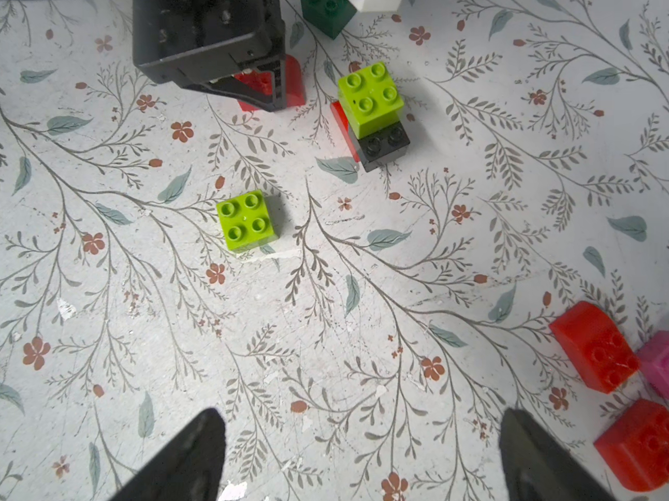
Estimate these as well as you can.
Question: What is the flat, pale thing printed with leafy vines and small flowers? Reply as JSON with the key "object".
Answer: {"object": "patterned table covering"}

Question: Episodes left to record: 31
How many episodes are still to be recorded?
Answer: 31 episodes

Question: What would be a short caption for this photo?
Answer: Toy bricks scattered on a floral surface

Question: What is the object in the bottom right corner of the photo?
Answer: A red toy brick

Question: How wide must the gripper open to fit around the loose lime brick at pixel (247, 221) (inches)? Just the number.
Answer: 1.2

